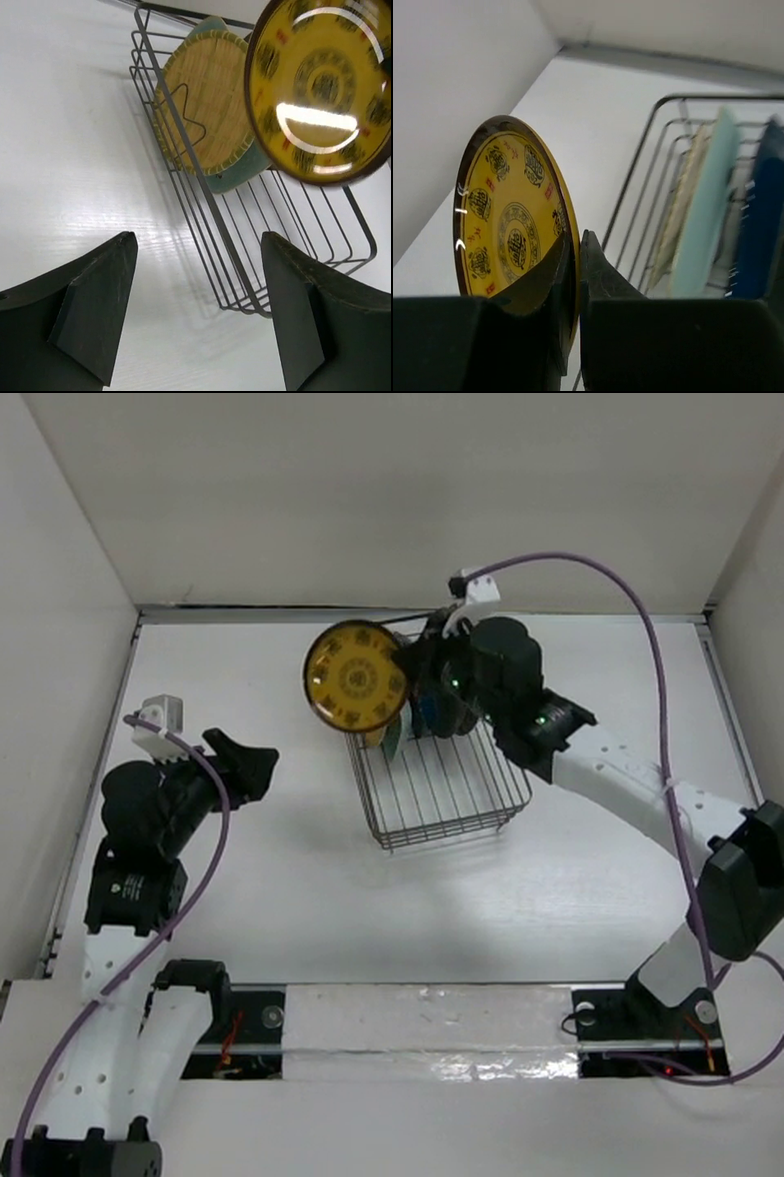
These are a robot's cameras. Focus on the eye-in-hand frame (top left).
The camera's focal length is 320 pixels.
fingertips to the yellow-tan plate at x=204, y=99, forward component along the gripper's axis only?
10.6 in
